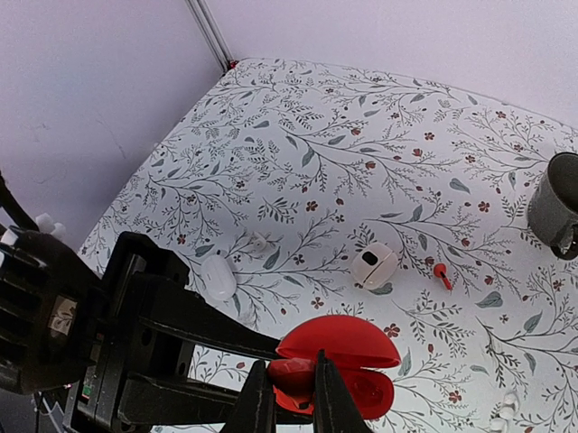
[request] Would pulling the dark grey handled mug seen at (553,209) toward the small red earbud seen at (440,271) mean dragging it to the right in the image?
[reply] No
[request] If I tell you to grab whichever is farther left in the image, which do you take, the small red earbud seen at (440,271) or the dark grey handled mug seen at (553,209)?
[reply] The small red earbud
